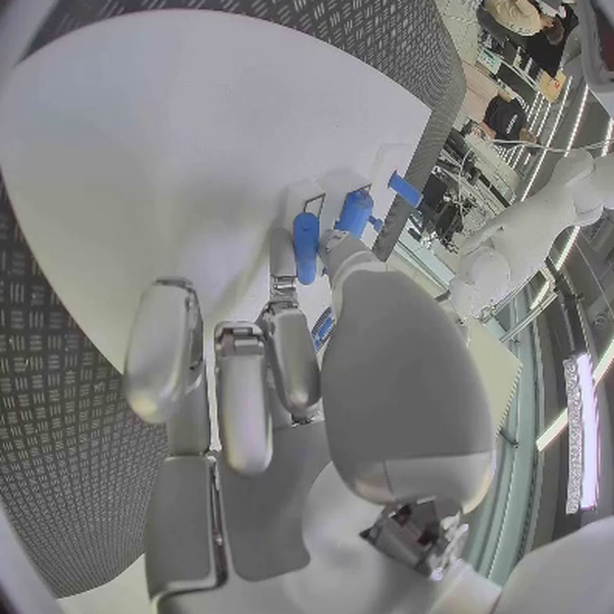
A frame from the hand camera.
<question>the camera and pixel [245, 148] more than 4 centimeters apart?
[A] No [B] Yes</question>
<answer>B</answer>
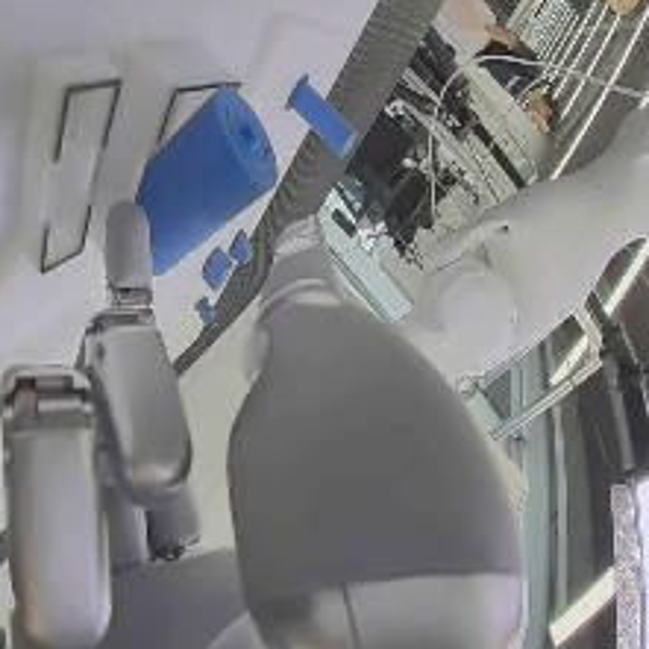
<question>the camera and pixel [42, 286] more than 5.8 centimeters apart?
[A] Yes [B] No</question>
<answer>A</answer>
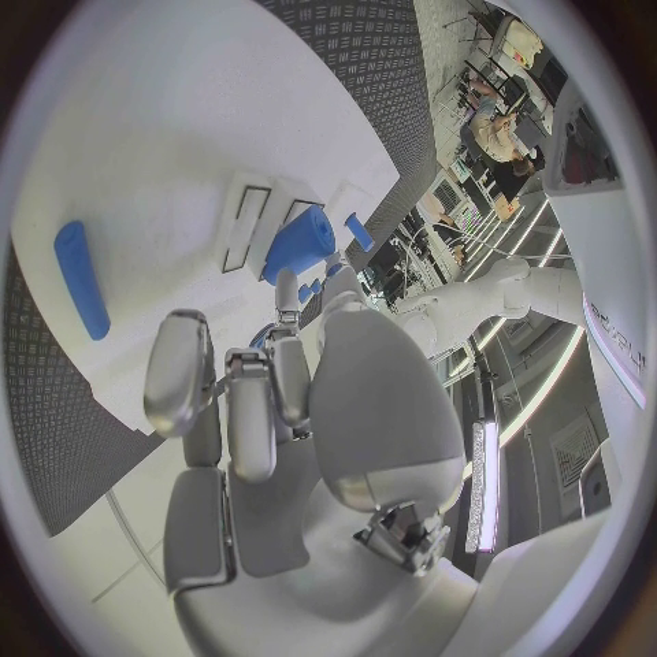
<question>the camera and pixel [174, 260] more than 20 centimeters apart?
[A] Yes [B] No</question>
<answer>B</answer>
